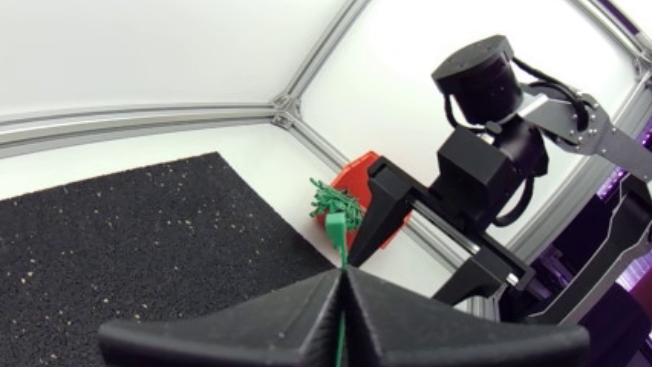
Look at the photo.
Compute the depth of the point at column 495, row 305 in camera coordinates. 28.9 inches.
Compute the depth of the point at column 104, row 28 in camera coordinates. 14.3 inches.
Compute the depth of the point at column 192, row 89 in camera coordinates. 24.5 inches.
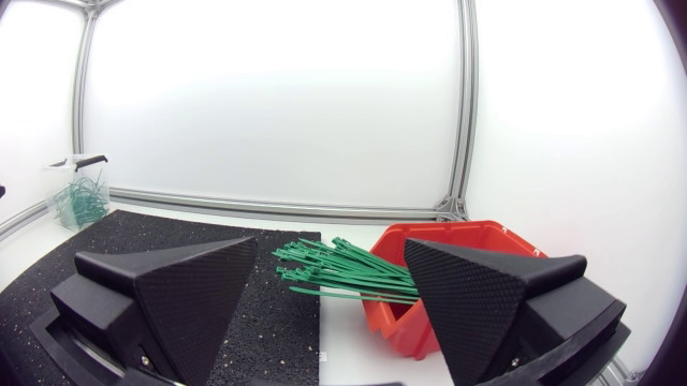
Compute the depth of the point at column 315, row 368 in camera coordinates. 7.9 inches.
Compute the depth of the red box located at column 463, row 236 in camera coordinates. 13.0 inches.
Compute the depth of the point at column 419, row 26 in camera coordinates. 21.1 inches.
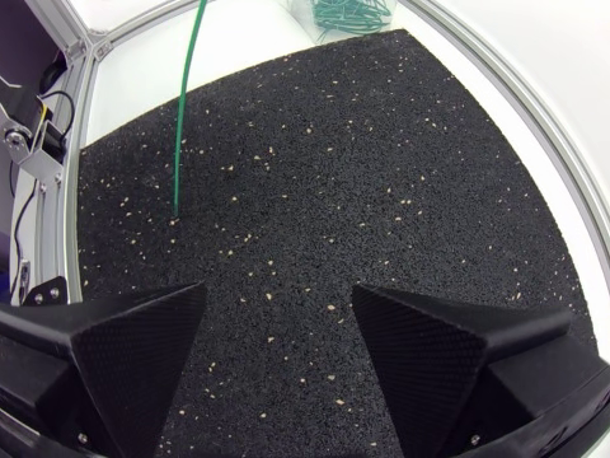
Compute the depth of the point at column 276, row 265 in camera coordinates. 10.9 inches.
Compute the depth of the point at column 411, row 412 in camera coordinates. 2.6 inches.
Compute the depth of the point at column 325, row 233 in camera coordinates. 11.2 inches.
